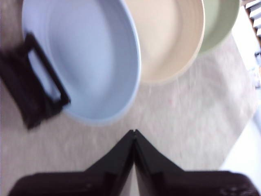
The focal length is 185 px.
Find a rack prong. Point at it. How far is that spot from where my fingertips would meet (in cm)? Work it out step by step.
Where the fingertips would meet: at (135, 142), depth ≈ 12.3 cm
Rack prong: at (33, 94), depth ≈ 26.8 cm
Forward = object depth − fingertip depth = 26.8 − 12.3 = 14.5 cm
Right of the fingertips ≈ -14.5 cm
Down from the fingertips ≈ -3.6 cm
Distance = √(forward² + right² + down²) = √(14.5² + (-14.5)² + (-3.6)²) = 20.8 cm
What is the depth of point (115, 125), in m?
0.38
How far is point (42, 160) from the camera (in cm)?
29.7
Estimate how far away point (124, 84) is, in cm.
23.6
